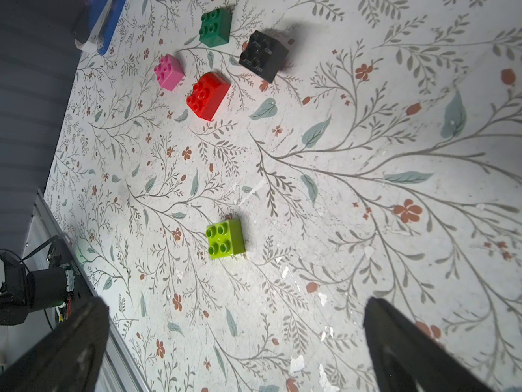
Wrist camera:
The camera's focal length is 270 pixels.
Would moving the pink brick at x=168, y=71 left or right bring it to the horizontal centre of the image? right
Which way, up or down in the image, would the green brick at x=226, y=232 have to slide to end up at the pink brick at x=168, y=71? up
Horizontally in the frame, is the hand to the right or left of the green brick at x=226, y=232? right
